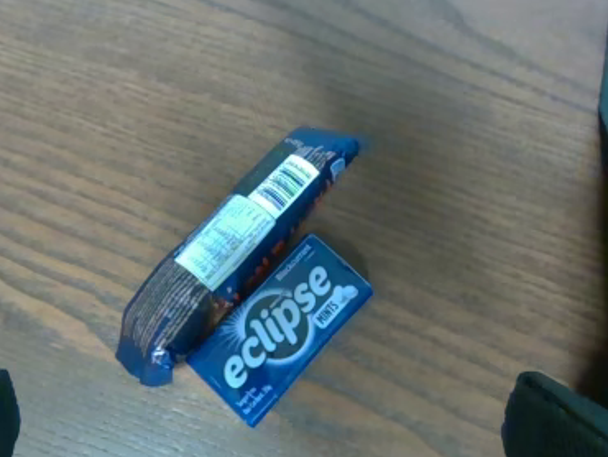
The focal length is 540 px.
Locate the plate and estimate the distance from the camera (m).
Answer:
not found
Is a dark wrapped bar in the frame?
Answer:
yes
